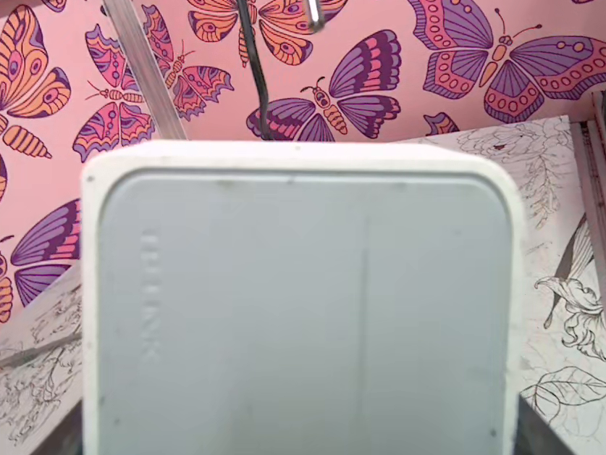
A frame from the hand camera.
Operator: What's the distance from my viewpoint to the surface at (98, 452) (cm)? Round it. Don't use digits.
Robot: eight centimetres
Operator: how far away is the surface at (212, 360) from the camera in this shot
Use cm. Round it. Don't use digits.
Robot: eight centimetres
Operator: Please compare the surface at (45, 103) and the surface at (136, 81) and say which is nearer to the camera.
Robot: the surface at (45, 103)
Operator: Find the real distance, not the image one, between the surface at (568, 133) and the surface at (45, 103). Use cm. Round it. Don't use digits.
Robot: seventy-six centimetres
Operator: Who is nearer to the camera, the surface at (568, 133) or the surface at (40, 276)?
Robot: the surface at (568, 133)
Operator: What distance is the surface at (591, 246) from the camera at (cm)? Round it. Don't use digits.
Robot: forty-four centimetres
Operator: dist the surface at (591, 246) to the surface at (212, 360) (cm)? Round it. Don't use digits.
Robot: forty-four centimetres
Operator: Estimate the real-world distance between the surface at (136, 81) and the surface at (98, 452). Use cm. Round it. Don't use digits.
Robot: ninety-three centimetres
